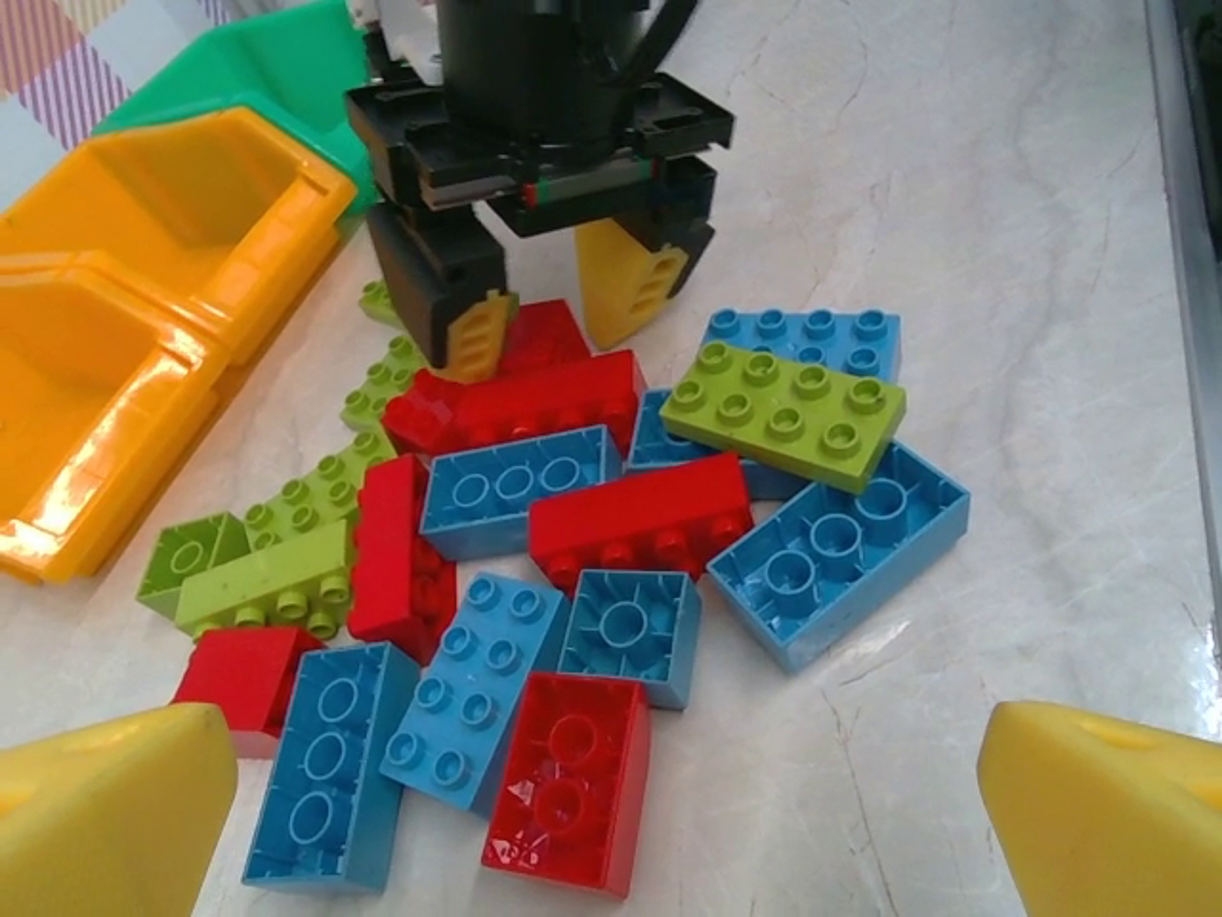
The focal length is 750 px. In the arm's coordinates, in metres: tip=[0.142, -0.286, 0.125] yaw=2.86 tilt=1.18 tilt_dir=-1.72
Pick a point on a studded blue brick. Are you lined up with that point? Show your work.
Studded blue brick: at (447, 749)
Spot straight below the gripper: (755, 902)
Offset right in the image ≈ -0.073 m
Offset up in the image ≈ 0.036 m
Image right, in the arm's axes = (cos(yaw), sin(yaw)) = (cos(2.86), sin(2.86)) = (-0.961, 0.278)
Image up, in the arm's axes = (-sin(yaw), cos(yaw)) = (-0.278, -0.961)
Move = offset right × image right + offset up × image up = -0.073 × (-0.961, 0.278) + 0.036 × (-0.278, -0.961) = (0.060, -0.055) m
Goal = tip + move = (0.142, -0.286) + (0.060, -0.055) = (0.202, -0.341) m
Length of the move = √(0.060² + (-0.055)²) = 0.081 m
Lined up (within 0.02 m)? 0.081 ≥ 0.02, so no
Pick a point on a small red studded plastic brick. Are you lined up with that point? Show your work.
Small red studded plastic brick: at (566, 820)
Spot straight below the gripper: (755, 902)
Offset right in the image ≈ -0.040 m
Offset up in the image ≈ 0.017 m
Image right, in the arm's axes = (cos(yaw), sin(yaw)) = (cos(2.86), sin(2.86)) = (-0.961, 0.278)
Image up, in the arm's axes = (-sin(yaw), cos(yaw)) = (-0.278, -0.961)
Move = offset right × image right + offset up × image up = -0.040 × (-0.961, 0.278) + 0.017 × (-0.278, -0.961) = (0.034, -0.027) m
Goal = tip + move = (0.142, -0.286) + (0.034, -0.027) = (0.176, -0.313) m
Length of the move = √(0.034² + (-0.027)²) = 0.043 m
Lined up (within 0.02 m)? 0.043 ≥ 0.02, so no
